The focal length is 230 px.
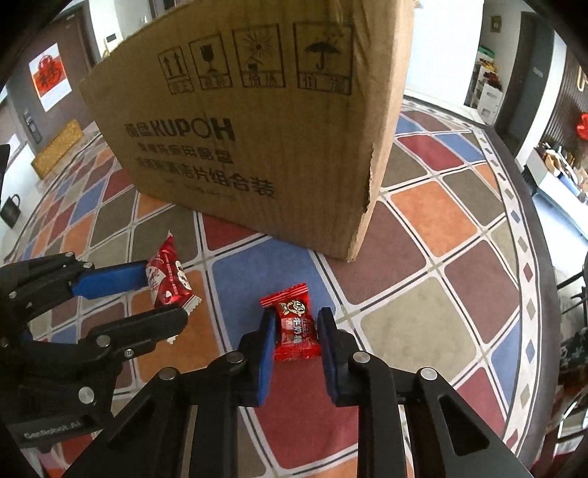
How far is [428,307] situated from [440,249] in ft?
0.17

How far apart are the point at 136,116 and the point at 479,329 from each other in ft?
0.86

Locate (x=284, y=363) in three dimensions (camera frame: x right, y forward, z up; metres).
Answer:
(-0.007, 0.117, -0.061)

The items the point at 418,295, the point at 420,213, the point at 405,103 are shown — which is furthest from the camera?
the point at 405,103

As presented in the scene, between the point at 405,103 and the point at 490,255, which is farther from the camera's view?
the point at 405,103

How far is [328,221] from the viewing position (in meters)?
0.11

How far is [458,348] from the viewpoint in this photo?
109mm

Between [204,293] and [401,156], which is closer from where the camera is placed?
[204,293]

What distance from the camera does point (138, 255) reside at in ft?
0.53

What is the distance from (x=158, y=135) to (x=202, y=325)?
12.1 centimetres

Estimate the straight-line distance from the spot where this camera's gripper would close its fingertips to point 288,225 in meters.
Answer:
0.05

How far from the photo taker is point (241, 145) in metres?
0.09

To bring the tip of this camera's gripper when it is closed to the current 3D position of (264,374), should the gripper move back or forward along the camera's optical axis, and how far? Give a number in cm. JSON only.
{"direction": "back", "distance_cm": 5.5}

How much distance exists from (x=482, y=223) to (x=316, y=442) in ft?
0.72

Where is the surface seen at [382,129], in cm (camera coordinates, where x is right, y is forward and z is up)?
(2.8, 6.2, 4.0)

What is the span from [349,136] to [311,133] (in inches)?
0.55

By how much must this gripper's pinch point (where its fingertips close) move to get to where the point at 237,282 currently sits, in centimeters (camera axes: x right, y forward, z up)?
(-4.0, 1.5, 1.7)

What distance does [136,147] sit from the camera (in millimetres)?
123

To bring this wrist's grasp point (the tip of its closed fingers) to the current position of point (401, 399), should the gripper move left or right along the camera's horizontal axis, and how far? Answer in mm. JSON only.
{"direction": "right", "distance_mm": 36}

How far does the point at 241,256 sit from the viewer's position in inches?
6.07

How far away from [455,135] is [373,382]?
0.36 meters

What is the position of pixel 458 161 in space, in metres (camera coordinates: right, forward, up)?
(0.195, 0.207, 0.111)

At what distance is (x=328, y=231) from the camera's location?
0.12 metres

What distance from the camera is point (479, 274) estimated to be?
134 millimetres

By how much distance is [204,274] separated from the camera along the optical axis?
148mm

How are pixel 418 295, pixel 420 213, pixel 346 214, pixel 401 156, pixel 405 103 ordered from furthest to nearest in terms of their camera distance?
1. pixel 405 103
2. pixel 401 156
3. pixel 420 213
4. pixel 418 295
5. pixel 346 214
